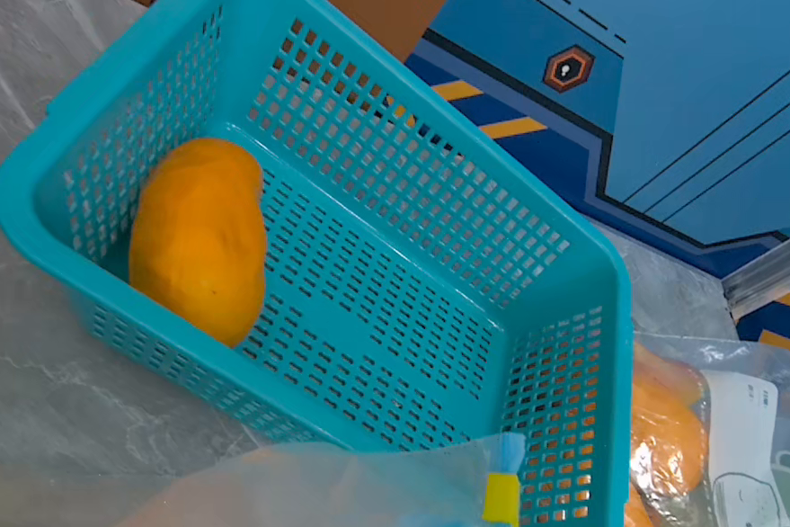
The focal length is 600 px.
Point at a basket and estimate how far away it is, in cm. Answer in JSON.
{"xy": [580, 236], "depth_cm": 46.1}
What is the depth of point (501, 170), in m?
0.44
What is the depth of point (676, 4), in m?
0.51
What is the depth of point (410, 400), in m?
0.44
